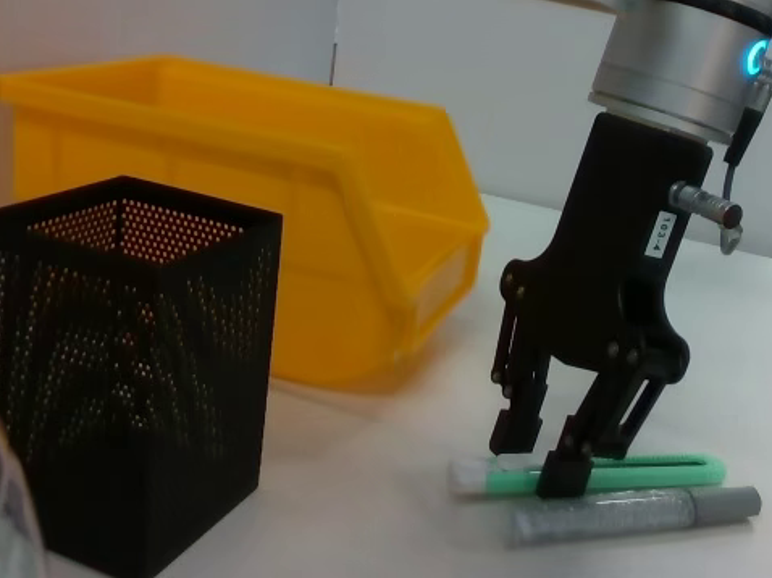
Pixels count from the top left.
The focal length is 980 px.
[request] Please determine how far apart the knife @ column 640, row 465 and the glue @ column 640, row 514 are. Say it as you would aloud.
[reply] Four centimetres
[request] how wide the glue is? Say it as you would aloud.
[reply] Two centimetres
